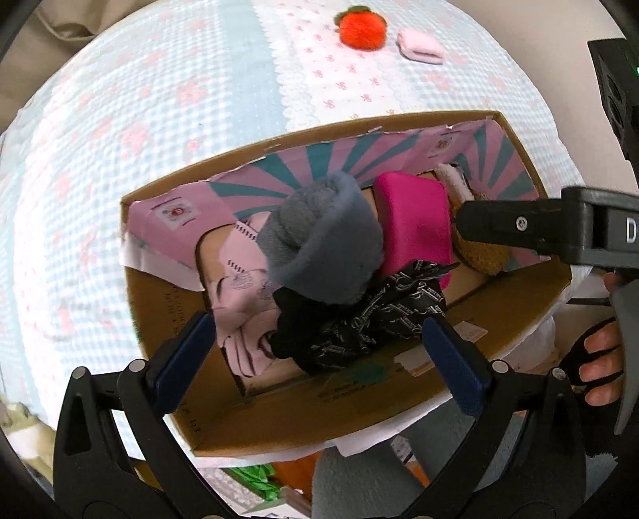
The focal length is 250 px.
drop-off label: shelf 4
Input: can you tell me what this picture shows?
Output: a black two-fingered gripper is over an open cardboard box holding some folded or rolled soft items, set on a pastel patchwork cover, with someone's hand at the right edge.
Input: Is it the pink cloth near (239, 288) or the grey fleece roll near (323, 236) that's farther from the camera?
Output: The pink cloth, it's more distant.
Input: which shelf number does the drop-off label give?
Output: the label says shelf 4.
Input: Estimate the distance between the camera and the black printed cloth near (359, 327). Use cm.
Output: Roughly 18.4 cm.
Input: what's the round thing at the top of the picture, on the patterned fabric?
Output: it's a fuzzy orange-red ball with a green leafy top, like a little fruit.
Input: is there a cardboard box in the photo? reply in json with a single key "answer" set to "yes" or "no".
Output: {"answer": "yes"}
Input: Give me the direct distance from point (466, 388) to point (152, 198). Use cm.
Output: Approximately 20.5 cm.
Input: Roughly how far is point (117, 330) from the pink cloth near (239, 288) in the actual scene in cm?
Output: Somewhere around 16.7 cm.
